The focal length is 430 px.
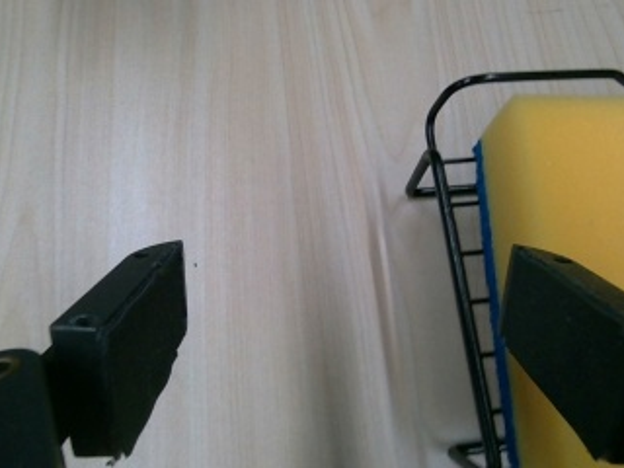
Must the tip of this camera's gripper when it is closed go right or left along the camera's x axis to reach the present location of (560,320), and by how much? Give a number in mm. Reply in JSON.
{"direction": "right", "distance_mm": 38}

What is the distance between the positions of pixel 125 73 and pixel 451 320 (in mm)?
191

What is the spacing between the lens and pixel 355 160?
7.76 inches

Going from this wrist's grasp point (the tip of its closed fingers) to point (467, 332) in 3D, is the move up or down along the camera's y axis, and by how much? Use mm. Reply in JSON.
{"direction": "down", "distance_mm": 25}

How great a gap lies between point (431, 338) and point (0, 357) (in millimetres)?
152

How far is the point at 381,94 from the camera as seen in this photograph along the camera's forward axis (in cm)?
20.7

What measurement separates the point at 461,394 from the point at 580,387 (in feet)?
0.35

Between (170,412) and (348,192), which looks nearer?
(170,412)

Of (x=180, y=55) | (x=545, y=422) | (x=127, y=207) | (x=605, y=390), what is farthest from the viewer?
(x=180, y=55)

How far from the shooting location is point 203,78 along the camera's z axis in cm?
20.6

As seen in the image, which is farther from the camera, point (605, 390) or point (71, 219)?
point (71, 219)

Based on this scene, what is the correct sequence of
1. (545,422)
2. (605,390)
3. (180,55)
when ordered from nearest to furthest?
1. (605,390)
2. (545,422)
3. (180,55)

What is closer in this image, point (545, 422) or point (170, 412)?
point (545, 422)

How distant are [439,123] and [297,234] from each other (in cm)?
8.8

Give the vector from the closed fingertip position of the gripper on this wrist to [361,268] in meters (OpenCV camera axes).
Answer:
(0.015, 0.008, 0.071)

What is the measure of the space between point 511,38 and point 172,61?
0.17m

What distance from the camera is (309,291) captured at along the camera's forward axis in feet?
0.59

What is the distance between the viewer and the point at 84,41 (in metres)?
0.21

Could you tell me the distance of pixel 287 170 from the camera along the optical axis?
195 mm

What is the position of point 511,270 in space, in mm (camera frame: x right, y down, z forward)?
(42, 8, 90)

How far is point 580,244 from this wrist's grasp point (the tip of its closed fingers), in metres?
0.07

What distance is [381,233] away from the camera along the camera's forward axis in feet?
0.62

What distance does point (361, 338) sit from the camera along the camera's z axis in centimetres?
17.6

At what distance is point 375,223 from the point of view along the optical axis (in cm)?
18.9

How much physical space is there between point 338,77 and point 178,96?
7.9 centimetres

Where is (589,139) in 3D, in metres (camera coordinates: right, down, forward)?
(0.083, -0.028, 0.127)

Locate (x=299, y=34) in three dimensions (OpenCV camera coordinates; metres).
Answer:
(-0.006, -0.102, 0.215)
